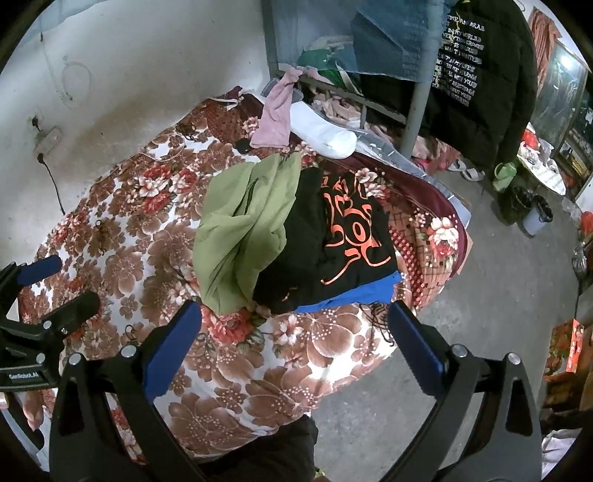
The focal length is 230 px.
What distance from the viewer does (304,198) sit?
0.451 m

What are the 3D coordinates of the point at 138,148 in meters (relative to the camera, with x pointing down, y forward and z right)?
(-0.469, 0.888, -0.814)

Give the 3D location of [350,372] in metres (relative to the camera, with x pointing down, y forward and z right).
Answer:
(0.316, 0.462, 0.129)

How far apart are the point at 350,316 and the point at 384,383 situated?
0.703 meters

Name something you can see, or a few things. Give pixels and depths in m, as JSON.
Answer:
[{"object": "blue garment", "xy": [356, 297], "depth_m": 0.488}, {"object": "pink cloth", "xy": [276, 111], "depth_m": 0.912}, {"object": "crumpled olive green garment", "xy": [241, 230], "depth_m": 0.389}, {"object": "floral blanket", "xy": [148, 256], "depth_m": 0.660}]

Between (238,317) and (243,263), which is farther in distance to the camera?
(238,317)

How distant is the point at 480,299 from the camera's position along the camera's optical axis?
102.9cm

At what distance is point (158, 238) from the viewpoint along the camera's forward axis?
2.293ft

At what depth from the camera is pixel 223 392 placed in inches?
16.78

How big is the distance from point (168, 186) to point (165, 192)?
3.6 cm

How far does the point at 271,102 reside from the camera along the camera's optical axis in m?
0.909

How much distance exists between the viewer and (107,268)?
0.639 meters

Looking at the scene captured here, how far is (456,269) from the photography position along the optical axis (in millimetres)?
588

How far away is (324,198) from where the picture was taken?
471 millimetres

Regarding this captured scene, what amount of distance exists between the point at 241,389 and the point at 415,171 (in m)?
0.872

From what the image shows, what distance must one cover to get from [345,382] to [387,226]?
0.400 metres

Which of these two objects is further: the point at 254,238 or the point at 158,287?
the point at 158,287

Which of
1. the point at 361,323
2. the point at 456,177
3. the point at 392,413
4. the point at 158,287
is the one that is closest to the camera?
the point at 361,323
